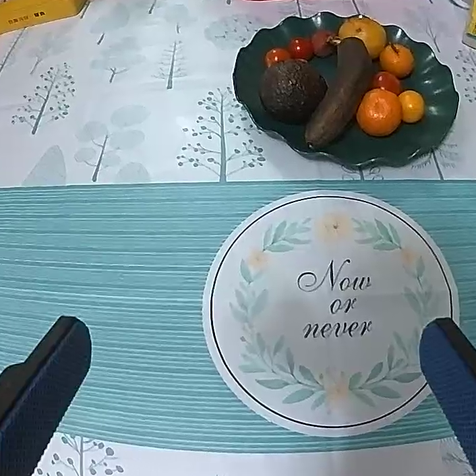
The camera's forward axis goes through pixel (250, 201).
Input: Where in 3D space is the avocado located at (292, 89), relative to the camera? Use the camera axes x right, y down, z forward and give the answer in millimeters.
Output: [37, -104, 357]
